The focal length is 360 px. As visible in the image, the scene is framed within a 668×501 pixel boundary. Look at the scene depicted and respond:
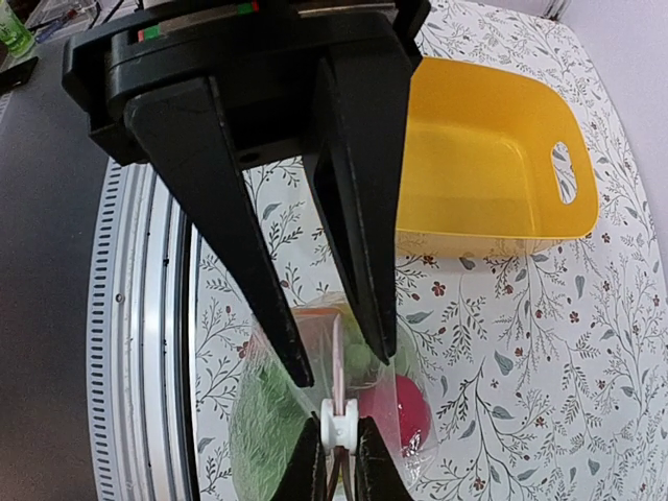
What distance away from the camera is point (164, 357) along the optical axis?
36.5 cm

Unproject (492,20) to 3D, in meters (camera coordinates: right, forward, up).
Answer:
(0.304, 0.547, 0.442)

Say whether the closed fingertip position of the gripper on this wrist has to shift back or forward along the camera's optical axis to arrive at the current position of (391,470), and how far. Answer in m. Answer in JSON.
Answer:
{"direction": "back", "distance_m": 0.028}

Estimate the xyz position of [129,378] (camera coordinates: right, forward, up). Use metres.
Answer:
(-0.241, 0.350, -0.152)

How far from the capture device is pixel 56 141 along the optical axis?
0.44m

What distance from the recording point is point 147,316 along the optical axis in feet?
1.22

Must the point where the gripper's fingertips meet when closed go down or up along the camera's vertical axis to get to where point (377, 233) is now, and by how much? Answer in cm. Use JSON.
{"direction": "up", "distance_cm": 5.6}

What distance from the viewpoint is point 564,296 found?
1.303ft

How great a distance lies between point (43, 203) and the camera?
1.342 feet

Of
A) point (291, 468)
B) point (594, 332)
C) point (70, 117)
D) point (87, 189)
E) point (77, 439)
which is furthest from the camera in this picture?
point (70, 117)

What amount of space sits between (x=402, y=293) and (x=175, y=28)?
0.36m

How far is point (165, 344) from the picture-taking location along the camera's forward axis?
1.212 ft

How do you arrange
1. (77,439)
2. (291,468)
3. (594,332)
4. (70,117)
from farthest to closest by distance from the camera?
(70,117) > (594,332) > (77,439) > (291,468)

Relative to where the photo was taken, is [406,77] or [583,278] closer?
[406,77]

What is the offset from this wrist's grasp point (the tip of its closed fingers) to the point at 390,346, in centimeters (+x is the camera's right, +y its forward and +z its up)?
(1.4, 0.2, 2.5)

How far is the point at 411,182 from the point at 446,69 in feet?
0.48

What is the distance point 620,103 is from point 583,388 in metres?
0.52

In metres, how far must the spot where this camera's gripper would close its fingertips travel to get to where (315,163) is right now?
0.08

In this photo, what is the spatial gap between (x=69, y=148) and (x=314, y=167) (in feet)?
1.76

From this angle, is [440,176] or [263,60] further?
[440,176]

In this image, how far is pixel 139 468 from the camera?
319mm

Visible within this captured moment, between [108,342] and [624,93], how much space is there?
0.92 meters

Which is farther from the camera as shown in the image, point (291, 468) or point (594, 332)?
point (594, 332)

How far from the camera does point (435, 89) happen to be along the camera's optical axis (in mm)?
394

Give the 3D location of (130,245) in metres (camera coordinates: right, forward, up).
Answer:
(-0.255, 0.395, 0.003)

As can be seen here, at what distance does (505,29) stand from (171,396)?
803 millimetres

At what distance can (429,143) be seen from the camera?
446 millimetres
